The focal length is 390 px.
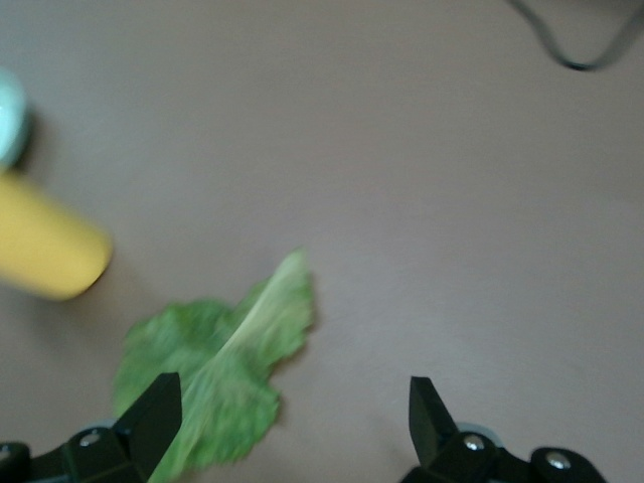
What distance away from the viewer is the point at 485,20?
35.8cm

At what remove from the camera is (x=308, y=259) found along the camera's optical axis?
0.969ft

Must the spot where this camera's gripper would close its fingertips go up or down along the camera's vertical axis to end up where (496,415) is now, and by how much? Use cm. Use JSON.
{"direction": "down", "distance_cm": 4.5}

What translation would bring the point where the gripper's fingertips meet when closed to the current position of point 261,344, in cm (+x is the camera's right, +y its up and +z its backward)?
(-3.1, -0.8, -9.5)

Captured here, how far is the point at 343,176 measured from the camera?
317mm

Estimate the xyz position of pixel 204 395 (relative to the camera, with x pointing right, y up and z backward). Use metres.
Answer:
(-0.078, -0.100, -0.254)

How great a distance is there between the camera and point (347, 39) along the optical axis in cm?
37.8

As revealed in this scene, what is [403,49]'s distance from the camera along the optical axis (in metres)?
0.361

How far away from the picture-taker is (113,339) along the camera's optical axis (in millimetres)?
297

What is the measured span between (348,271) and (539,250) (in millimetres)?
134

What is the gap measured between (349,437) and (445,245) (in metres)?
0.145

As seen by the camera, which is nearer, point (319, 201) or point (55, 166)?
point (319, 201)

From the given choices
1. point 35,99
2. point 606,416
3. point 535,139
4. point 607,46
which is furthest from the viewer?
point 35,99

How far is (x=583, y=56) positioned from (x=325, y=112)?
222mm

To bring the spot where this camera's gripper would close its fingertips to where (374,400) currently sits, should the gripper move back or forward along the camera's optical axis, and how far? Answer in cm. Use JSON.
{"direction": "forward", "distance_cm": 8.6}

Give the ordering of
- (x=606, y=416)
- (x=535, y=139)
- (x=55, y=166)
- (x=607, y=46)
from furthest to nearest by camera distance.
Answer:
(x=55, y=166)
(x=607, y=46)
(x=535, y=139)
(x=606, y=416)

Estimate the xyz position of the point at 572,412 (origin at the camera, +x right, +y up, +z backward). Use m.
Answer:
(0.147, -0.100, -0.229)

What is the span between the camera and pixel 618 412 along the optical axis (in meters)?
0.225

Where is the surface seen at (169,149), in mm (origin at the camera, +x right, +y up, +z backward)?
(-144, 87, -360)

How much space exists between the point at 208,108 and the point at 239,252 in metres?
0.158

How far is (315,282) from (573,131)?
231mm

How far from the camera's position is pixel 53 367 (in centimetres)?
29.5

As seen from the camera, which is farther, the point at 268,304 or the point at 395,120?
the point at 395,120

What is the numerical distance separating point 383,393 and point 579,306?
0.139 meters

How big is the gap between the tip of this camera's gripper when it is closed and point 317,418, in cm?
10.3

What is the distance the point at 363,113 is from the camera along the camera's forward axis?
0.339 meters

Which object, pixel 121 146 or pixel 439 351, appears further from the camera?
pixel 121 146
